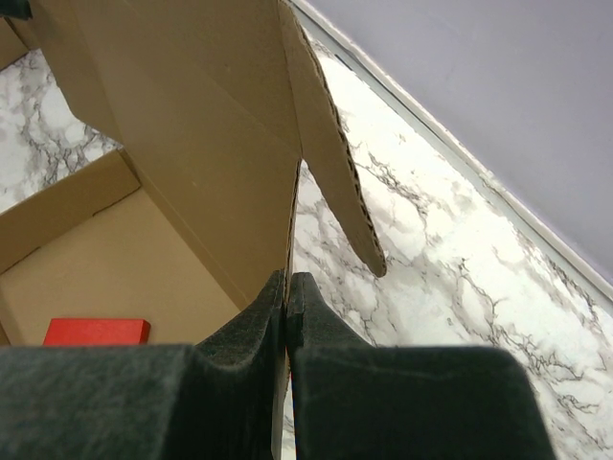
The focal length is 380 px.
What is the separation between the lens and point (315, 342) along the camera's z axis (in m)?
0.079

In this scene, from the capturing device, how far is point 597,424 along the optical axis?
0.327 meters

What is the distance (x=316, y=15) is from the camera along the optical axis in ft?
1.883

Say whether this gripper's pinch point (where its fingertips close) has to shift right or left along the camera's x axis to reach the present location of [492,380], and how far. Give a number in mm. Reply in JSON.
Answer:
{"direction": "right", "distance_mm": 23}

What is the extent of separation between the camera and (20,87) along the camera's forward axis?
1.612ft

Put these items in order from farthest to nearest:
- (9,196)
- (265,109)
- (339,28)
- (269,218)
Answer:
(339,28)
(9,196)
(269,218)
(265,109)

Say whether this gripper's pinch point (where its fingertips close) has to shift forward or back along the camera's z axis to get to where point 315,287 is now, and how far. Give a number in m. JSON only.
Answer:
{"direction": "back", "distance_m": 0.027}

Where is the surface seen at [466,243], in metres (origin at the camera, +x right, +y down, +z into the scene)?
(0.170, 0.013, 0.404)

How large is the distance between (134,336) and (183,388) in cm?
34.0

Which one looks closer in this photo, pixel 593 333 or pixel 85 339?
pixel 85 339

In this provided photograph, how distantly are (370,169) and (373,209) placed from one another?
0.055m

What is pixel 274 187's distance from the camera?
16.1 centimetres

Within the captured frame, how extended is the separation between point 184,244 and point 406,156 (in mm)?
276

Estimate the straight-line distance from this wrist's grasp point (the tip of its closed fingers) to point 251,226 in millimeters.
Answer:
67

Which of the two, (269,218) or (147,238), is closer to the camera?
(269,218)

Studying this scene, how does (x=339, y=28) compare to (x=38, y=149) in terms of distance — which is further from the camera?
(x=339, y=28)

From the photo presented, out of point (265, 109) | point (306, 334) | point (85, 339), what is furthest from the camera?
point (85, 339)

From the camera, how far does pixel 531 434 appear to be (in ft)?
0.097

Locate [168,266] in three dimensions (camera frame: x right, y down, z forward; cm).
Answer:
(-13.9, 3.5, 37.4)

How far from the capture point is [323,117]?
0.112 meters

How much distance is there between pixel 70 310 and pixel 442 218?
0.390 m

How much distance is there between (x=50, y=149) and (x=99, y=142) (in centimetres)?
5.7

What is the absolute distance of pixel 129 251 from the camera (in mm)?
381

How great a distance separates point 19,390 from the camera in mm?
31

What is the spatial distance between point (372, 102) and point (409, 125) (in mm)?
58

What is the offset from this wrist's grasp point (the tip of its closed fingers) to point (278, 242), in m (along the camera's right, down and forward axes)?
(-0.008, -0.013, 0.040)

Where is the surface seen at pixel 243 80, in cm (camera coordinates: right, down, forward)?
(-2.3, -5.3, 13.3)
